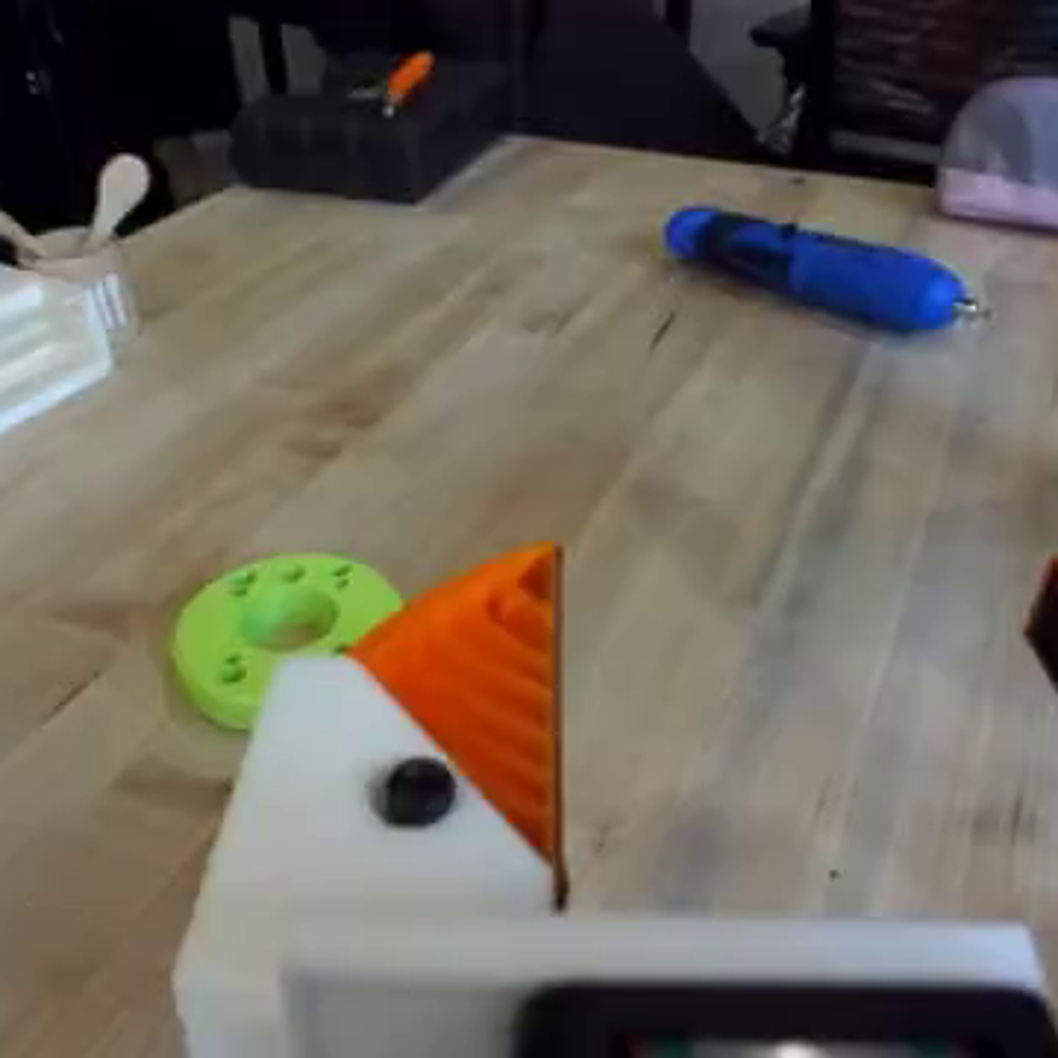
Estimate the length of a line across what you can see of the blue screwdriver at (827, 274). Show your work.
Real span ~ 21.3 cm
Edges: (662, 233), (978, 312)
Apparent span = sqrt((978 - 662)**2 + (312 - 233)**2) = 326 px
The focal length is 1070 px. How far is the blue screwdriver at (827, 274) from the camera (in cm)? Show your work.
Distance from the camera = focal length * real span / apparent span = 1070 * 21.3 / 326 = 69.9 cm
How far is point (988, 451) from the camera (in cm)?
54.9
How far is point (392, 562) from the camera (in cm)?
47.5
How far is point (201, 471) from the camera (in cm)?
53.6
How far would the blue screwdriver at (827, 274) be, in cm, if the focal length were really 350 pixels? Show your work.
Distance from the camera = focal length * real span / apparent span = 350 * 21.3 / 326 = 22.9 cm
